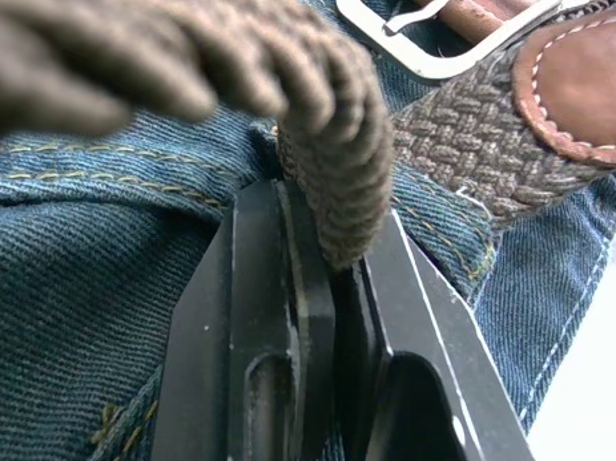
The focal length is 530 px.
distance from camera to pixel (35, 185)? A rough figure will do. Answer: ~8 cm
Pixel (552, 15) is how far from the camera? A rough figure will do. Answer: ~13 cm
How far from the camera would you say pixel (423, 20) is? A rough figure will do. Answer: ~12 cm
Find out if pixel (120, 255) is farther than 20 cm from the camera Answer: no
how far away is pixel (355, 27) from the camera in this shot
A rough figure will do. Answer: ~12 cm
